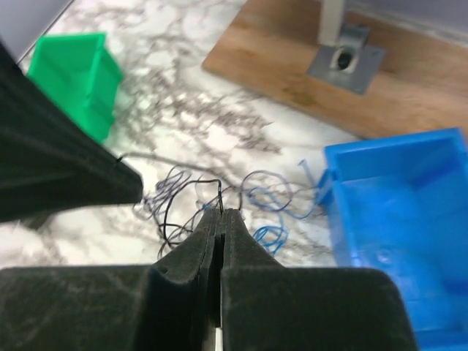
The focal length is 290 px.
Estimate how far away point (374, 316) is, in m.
0.03
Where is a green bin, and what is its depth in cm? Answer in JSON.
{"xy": [74, 69], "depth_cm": 52.9}
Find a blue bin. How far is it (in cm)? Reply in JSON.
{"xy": [392, 194], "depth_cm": 40.7}
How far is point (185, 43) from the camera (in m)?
0.54
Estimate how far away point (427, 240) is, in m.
0.38
